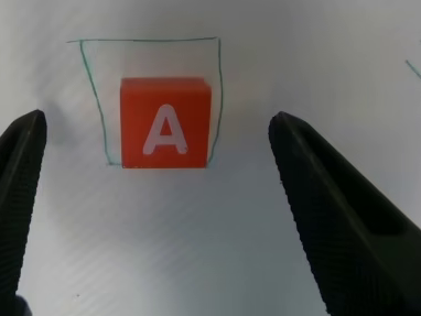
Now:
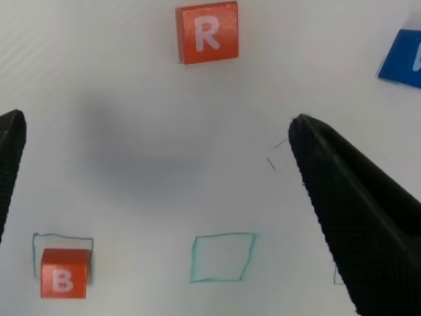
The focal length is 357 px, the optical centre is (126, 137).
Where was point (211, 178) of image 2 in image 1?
out of view
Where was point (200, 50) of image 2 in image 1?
out of view
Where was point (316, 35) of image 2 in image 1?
out of view
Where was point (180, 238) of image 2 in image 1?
out of view
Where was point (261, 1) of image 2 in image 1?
out of view
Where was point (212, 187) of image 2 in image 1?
out of view
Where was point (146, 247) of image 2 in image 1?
out of view
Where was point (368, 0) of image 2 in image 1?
out of view
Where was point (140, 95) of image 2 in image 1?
out of view
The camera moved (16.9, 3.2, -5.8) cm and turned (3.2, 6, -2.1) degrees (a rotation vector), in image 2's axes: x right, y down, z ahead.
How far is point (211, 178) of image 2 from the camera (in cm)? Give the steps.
Same point in image 1: out of view, so can't triangulate
Estimated depth: about 22.9 cm
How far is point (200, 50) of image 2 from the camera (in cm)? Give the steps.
Same point in image 1: out of view, so can't triangulate
Estimated depth: about 18.4 cm
